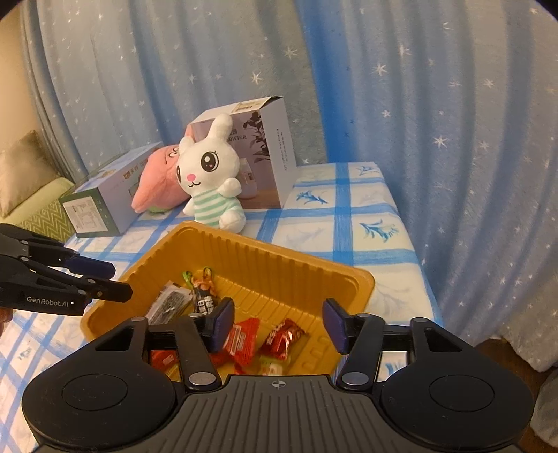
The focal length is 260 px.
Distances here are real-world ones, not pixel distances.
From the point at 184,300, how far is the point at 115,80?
0.83 metres

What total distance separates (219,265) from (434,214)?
0.52 m

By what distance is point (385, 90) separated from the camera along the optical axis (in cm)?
44.6

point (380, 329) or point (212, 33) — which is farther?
point (212, 33)

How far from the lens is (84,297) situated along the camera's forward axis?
0.15m

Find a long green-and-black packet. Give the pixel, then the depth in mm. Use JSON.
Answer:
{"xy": [205, 297], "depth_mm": 295}

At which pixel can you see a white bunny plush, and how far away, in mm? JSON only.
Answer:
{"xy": [209, 170], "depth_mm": 361}

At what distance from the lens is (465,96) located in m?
0.35

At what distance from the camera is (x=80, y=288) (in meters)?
0.16

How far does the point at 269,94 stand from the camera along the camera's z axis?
1.652 feet

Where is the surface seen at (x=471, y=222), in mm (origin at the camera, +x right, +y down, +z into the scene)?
(444, -43, 476)

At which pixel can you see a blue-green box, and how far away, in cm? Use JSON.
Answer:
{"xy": [104, 195], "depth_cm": 45.9}

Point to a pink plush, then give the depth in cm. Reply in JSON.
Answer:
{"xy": [157, 181], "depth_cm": 47.7}

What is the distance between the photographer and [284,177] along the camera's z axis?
0.47 m

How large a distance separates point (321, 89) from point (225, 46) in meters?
0.24

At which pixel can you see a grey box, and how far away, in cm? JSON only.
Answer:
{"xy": [271, 153], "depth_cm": 40.9}

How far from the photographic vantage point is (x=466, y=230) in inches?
19.56

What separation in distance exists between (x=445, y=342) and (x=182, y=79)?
0.79 metres

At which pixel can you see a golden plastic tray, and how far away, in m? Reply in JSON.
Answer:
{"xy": [279, 251], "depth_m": 0.270}

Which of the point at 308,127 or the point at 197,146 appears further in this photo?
the point at 308,127

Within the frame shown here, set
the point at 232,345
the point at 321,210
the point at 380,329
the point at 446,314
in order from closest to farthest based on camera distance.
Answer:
the point at 380,329
the point at 232,345
the point at 321,210
the point at 446,314

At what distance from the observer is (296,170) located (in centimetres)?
54.4

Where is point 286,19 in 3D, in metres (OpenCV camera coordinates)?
(0.019, -0.459, 0.395)
